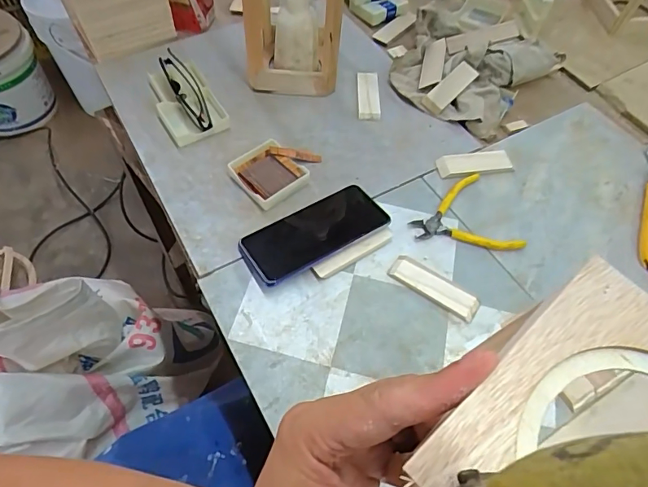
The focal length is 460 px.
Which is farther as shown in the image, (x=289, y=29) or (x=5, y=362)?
(x=5, y=362)

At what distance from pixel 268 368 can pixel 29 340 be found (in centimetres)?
49.8

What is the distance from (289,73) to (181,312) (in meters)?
0.654

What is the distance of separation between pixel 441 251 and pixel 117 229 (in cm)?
107.6

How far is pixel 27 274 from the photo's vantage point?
1254mm

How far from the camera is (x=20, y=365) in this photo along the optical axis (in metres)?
0.746

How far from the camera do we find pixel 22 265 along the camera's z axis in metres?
1.250

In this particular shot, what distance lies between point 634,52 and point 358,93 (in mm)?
484

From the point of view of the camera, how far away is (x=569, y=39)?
0.743 m

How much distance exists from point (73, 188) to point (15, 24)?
1.820ft

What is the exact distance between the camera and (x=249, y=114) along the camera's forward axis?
0.622m

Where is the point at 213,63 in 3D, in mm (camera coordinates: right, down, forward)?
(-161, -264, 661)

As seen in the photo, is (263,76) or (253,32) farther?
(253,32)

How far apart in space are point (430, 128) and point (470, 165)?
76 mm

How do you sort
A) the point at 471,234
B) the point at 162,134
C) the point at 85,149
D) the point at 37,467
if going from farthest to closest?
the point at 85,149 > the point at 162,134 > the point at 471,234 > the point at 37,467

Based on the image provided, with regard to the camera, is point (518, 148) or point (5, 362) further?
point (5, 362)

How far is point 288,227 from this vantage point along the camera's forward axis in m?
0.520

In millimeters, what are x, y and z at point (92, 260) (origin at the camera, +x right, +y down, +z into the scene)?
(-665, 47, 1301)

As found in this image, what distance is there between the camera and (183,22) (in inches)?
28.27

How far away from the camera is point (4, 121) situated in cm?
146.8

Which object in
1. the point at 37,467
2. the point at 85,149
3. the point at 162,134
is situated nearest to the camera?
the point at 37,467

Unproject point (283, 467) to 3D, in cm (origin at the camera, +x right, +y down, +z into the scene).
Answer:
(-1.8, 9.8, 20.3)

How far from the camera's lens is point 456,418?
174 mm
